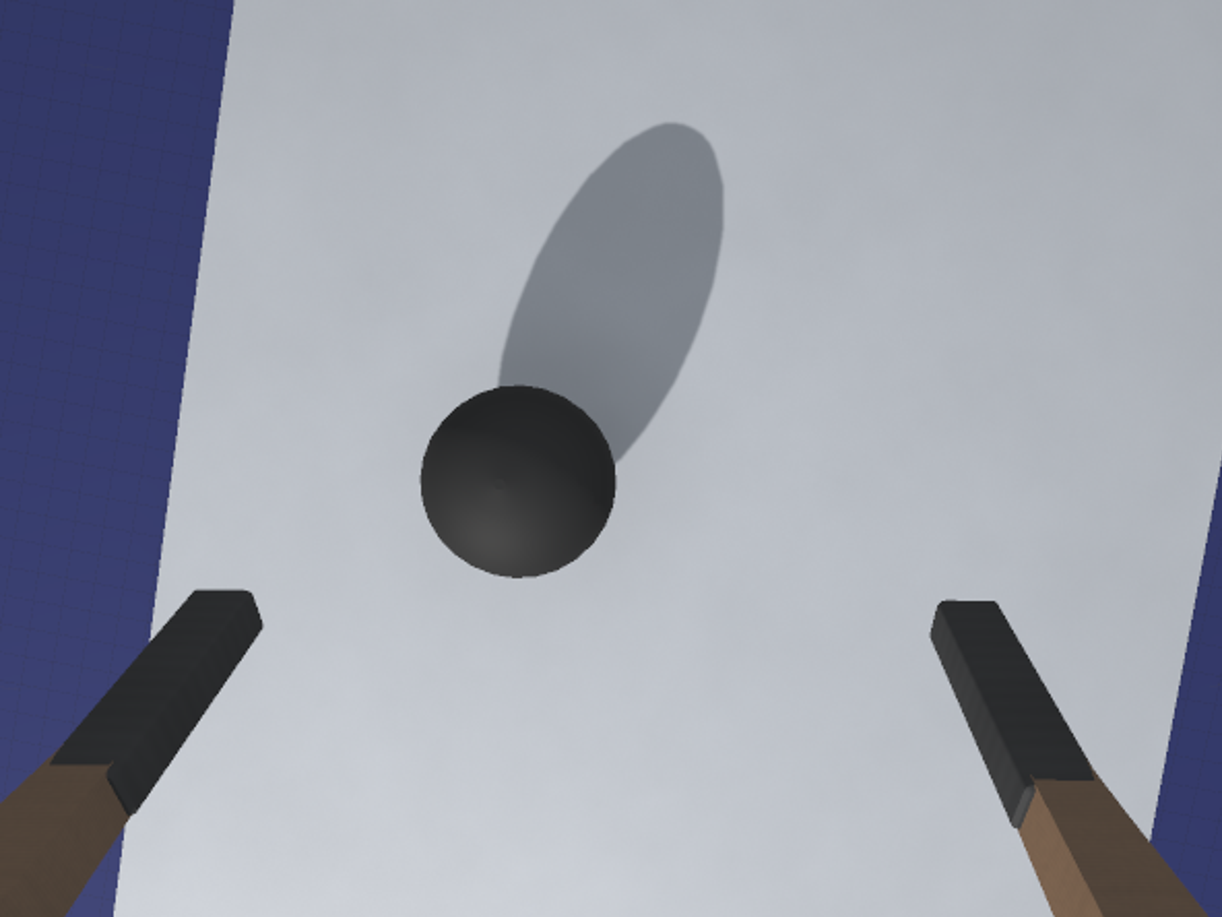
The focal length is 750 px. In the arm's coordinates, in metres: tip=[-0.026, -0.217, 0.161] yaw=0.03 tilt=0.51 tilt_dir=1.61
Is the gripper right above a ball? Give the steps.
Ball: pixel (519, 482)
Spot straight below the gripper: (633, 533)
Offset right in the image ≈ -0.027 m
Offset up in the image ≈ 0.018 m
Image right, in the arm's axes = (cos(yaw), sin(yaw)) = (cos(0.03), sin(0.03)) = (1.000, 0.030)
Image up, in the arm's axes = (-sin(yaw), cos(yaw)) = (-0.030, 1.000)
Move = offset right × image right + offset up × image up = -0.027 × (1.000, 0.030) + 0.018 × (-0.030, 1.000) = (-0.028, 0.017) m
Target = tip + move = (-0.026, -0.217) + (-0.028, 0.017) = (-0.054, -0.200) m
Length of the move = √((-0.028)² + 0.017²) = 0.033 m
Lined up (within 0.02 m)? 0.033 ≥ 0.02, so no
